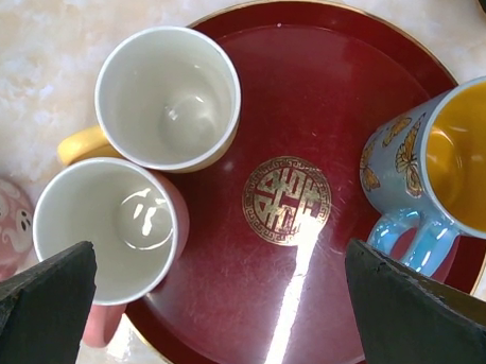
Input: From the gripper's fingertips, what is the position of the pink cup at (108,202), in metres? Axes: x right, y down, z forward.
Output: -0.084, -0.015, 0.146
